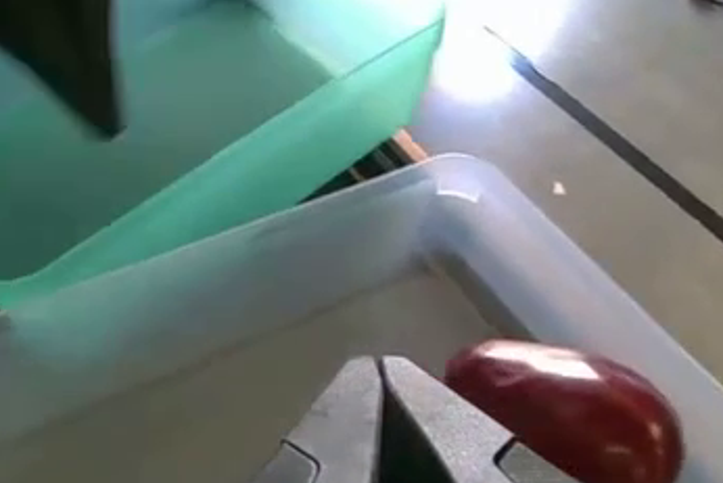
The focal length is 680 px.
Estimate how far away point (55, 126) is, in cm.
38.3
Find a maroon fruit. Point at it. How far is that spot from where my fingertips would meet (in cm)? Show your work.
Where the fingertips would meet: pixel (391, 385), depth ≈ 10.9 cm
Maroon fruit: pixel (567, 419), depth ≈ 21.7 cm
Forward = object depth - fingertip depth = 21.7 - 10.9 = 10.8 cm
Right of the fingertips ≈ 6.7 cm
Down from the fingertips ≈ 3.0 cm
Total distance = √(forward² + right² + down²) = √(10.8² + 6.7² + 3.0²) = 13.1 cm
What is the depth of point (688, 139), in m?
1.912
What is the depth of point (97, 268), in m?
0.261
